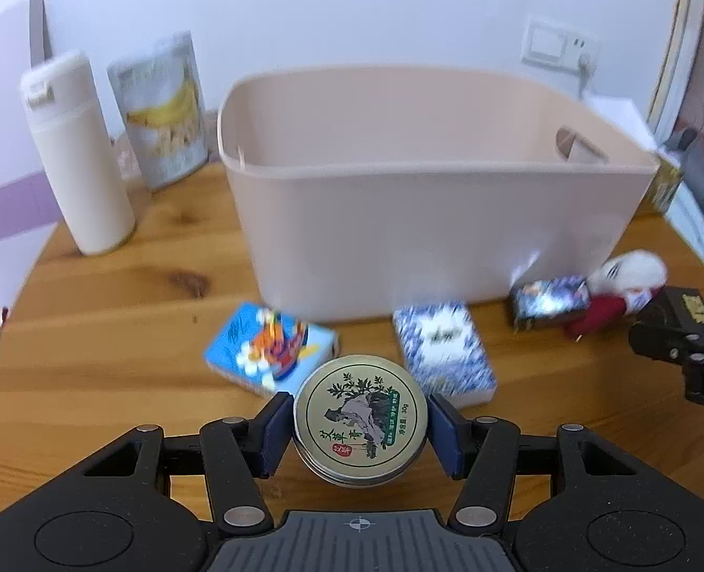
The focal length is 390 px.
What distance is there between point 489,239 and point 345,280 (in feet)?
0.264

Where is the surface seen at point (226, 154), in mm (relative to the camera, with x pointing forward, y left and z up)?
(182, 62, 66)

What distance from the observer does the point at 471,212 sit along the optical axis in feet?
0.601

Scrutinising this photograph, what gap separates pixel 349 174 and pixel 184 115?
30.4cm

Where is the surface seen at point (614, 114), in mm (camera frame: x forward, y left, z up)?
(363, -312, 212)

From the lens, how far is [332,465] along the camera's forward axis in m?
0.118

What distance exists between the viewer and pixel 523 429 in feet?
0.640

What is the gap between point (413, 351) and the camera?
209 millimetres

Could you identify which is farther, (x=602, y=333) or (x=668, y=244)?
(x=668, y=244)

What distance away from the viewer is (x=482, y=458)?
7.8 centimetres

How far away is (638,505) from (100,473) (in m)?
0.115

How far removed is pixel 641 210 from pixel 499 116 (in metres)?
0.197

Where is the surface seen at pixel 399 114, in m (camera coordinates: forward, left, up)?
(0.336, -0.043, 0.158)

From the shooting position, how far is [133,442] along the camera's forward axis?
83 mm

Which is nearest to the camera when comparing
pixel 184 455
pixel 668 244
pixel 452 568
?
pixel 452 568

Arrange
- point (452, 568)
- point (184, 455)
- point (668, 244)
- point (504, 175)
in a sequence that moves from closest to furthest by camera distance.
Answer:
point (452, 568)
point (184, 455)
point (504, 175)
point (668, 244)

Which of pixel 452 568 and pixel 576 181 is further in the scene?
pixel 576 181

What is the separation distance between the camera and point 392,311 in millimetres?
239

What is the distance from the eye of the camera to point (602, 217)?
0.210 metres

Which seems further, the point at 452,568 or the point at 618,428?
the point at 618,428

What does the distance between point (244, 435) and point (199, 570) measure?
0.057 metres

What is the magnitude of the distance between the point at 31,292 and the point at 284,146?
10.57 inches

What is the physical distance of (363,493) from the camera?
0.173m
